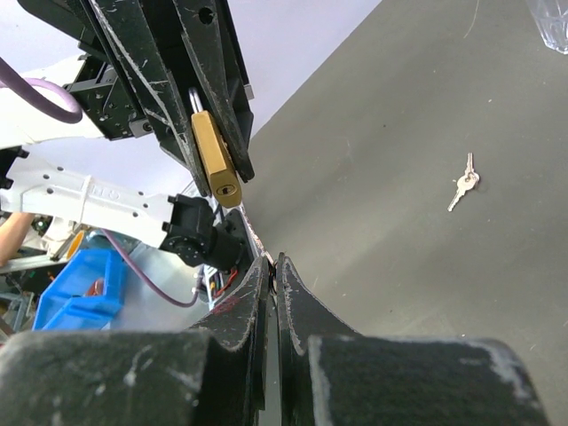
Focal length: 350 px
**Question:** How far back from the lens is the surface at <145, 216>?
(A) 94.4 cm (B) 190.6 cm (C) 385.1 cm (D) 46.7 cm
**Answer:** (D)

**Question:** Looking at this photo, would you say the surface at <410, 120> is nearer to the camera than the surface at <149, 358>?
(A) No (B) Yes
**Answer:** (A)

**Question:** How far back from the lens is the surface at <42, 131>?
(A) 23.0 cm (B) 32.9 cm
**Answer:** (B)

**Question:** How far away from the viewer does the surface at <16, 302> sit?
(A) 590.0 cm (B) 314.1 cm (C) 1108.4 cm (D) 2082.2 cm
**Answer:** (B)

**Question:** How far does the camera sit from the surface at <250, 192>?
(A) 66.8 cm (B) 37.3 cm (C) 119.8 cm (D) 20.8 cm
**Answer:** (A)

